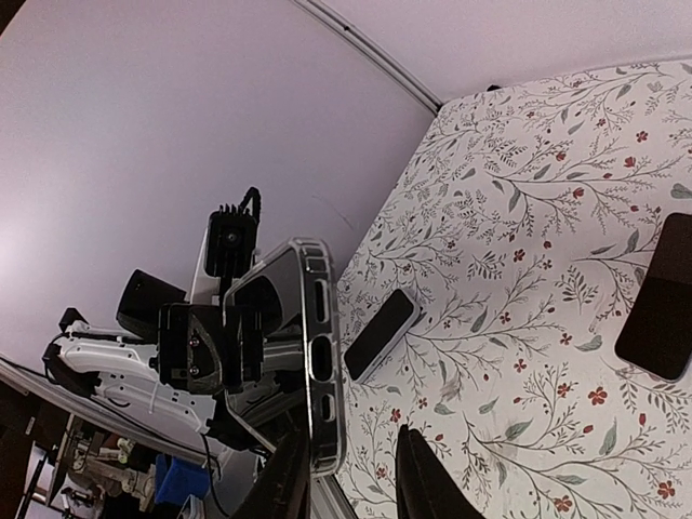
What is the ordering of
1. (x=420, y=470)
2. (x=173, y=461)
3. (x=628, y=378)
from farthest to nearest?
(x=173, y=461), (x=628, y=378), (x=420, y=470)

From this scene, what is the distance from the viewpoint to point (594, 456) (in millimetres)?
223

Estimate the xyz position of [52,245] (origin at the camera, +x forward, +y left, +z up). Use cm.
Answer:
(57.7, 59.3, 2.5)

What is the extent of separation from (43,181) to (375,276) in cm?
68.5

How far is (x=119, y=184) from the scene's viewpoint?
61.6 centimetres

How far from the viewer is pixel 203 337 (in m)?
0.23

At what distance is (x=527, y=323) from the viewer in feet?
1.15

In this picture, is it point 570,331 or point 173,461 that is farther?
point 173,461

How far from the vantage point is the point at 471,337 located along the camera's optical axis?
40.5 centimetres

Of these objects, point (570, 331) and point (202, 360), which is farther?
point (570, 331)

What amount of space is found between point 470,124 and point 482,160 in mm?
124

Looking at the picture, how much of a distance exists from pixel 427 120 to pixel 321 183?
1.032ft

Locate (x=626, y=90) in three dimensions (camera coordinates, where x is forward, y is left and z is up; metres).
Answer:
(0.351, -0.365, 0.220)

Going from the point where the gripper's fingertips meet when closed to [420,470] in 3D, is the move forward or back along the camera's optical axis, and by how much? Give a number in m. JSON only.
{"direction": "back", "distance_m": 0.023}

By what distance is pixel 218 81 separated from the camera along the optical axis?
2.144ft

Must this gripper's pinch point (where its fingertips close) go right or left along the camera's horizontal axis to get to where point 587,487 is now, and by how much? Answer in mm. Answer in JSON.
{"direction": "right", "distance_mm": 191}

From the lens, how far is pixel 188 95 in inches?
25.02

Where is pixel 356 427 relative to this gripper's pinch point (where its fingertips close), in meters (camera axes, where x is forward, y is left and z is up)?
(0.390, -0.011, -0.186)

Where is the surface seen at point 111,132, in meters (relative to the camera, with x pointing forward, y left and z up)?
(0.589, 0.459, 0.245)

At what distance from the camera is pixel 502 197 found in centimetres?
47.7

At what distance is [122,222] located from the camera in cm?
63.1

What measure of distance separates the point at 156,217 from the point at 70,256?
0.20m

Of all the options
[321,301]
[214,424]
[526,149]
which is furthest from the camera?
[214,424]

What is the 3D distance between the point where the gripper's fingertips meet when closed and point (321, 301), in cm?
4.3

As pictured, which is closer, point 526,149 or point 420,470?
point 420,470

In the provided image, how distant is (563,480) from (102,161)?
2.751 feet

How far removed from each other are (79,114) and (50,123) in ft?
0.22
